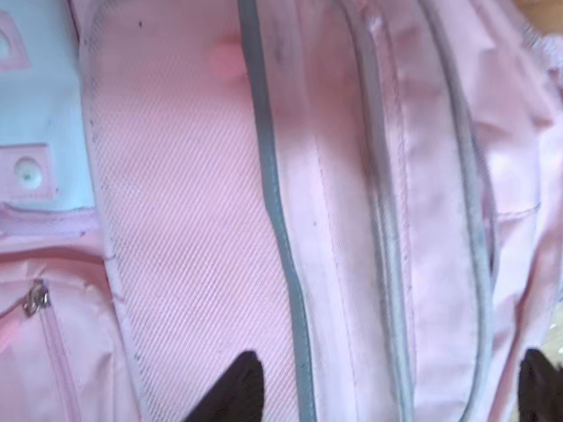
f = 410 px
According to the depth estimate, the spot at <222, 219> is 18.2 cm from the camera.
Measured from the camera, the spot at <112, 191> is 19.4 cm away.
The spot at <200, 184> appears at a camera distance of 18.2 cm.
